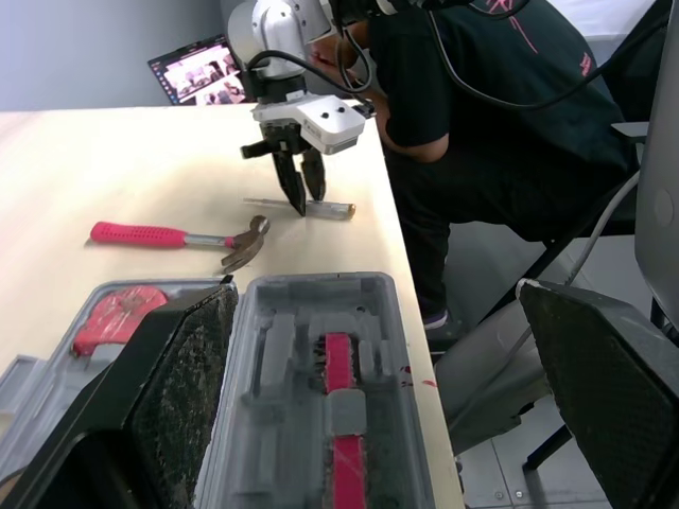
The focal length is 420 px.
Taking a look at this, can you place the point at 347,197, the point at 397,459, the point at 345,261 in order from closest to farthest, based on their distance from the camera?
the point at 397,459 < the point at 345,261 < the point at 347,197

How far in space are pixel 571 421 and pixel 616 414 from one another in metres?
0.02

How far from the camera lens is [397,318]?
303 millimetres

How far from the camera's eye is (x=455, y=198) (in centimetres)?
85.7

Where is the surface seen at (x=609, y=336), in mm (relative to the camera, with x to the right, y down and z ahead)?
(44, 13, 70)

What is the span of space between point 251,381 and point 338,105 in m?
0.23

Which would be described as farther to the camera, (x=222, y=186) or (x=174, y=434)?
(x=222, y=186)

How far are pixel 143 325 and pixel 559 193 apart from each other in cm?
89.1

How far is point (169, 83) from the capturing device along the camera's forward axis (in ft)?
3.04

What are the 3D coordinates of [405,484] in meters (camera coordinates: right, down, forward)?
(0.031, 0.120, 0.221)

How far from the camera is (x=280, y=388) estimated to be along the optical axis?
0.26m

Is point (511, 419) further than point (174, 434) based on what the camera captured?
Yes

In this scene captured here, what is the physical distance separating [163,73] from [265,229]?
0.72 metres

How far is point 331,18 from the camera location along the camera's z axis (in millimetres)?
340

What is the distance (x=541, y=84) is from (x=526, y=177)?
0.17m

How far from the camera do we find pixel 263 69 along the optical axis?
34.7 centimetres

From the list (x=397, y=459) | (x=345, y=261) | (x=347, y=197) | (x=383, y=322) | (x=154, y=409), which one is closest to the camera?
(x=154, y=409)

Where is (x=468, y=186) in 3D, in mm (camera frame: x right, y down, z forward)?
(242, -146, 838)

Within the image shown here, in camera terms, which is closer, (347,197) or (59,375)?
(59,375)

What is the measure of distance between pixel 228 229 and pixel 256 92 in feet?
0.44

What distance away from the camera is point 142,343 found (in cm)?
6.7

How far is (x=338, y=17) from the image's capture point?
335 millimetres

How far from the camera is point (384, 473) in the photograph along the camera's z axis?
22.5 cm
